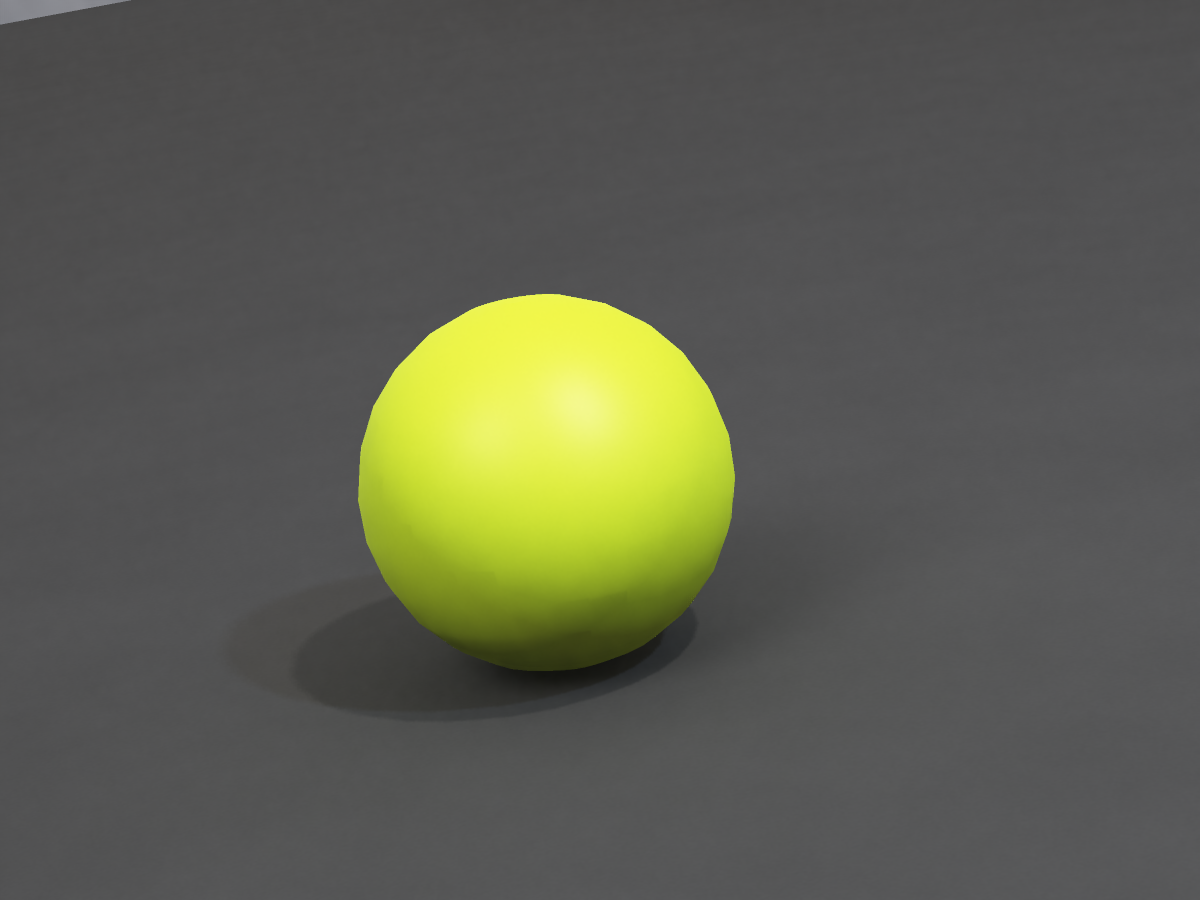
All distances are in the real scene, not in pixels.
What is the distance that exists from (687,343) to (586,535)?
266 millimetres

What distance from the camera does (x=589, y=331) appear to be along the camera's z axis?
1.218 ft

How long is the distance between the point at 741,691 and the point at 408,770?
2.27 inches

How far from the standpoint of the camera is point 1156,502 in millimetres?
430

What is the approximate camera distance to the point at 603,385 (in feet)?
1.19

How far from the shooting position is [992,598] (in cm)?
39.5

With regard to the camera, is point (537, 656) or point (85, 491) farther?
point (85, 491)

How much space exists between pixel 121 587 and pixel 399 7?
177.4 centimetres

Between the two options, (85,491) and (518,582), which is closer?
(518,582)

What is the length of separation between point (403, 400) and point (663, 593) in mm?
55

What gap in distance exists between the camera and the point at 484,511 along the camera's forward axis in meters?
0.36

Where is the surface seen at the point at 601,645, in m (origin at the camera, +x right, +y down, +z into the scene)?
(0.000, 0.033, 0.375)

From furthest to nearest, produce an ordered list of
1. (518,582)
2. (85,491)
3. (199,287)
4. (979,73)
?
(979,73) → (199,287) → (85,491) → (518,582)

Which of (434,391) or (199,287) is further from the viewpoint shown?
(199,287)

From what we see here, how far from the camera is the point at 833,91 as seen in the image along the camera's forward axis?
1.08 metres

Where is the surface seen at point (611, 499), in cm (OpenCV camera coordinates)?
(0.2, 0.8, 36.0)

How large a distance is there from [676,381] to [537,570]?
0.04 m

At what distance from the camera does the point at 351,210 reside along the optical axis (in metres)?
0.96

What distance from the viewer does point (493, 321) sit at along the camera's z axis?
0.37m

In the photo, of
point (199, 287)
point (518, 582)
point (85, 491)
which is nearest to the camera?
point (518, 582)

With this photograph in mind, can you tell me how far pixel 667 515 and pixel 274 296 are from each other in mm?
450

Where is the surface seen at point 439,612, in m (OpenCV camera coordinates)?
(-0.027, 0.028, 0.373)

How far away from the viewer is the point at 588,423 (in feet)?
1.18
